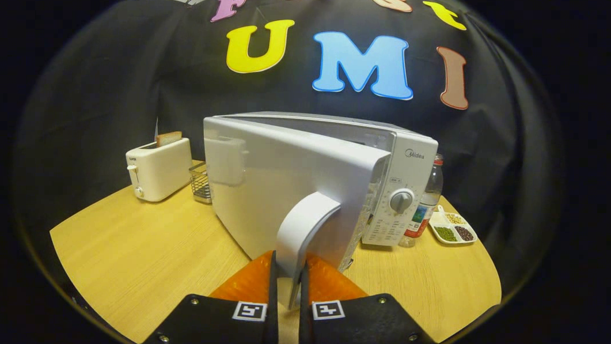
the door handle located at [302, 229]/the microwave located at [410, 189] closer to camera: The door handle
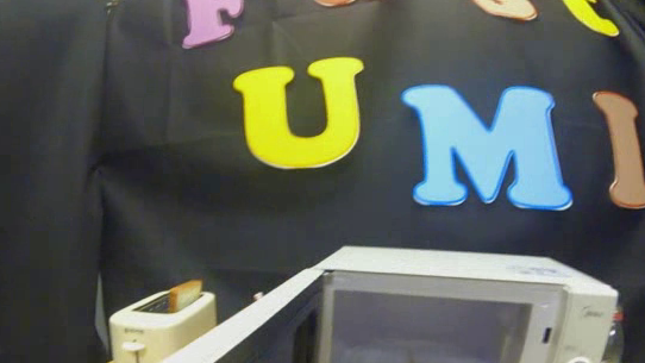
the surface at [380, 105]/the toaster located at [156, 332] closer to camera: The toaster located at [156, 332]
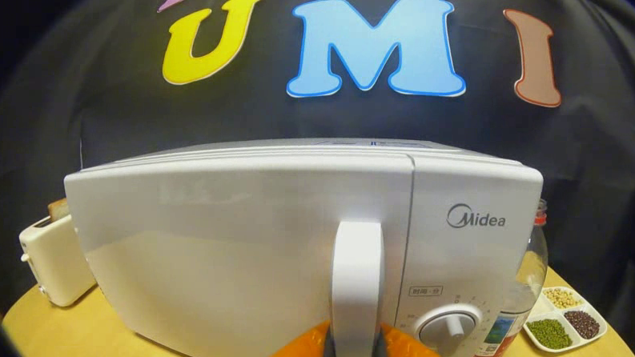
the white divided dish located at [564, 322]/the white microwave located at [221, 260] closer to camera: The white microwave
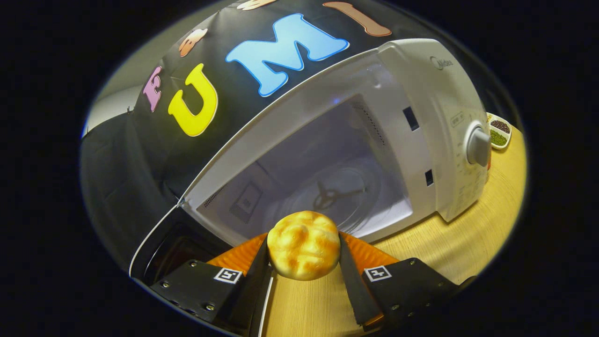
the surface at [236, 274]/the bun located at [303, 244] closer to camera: The surface at [236, 274]
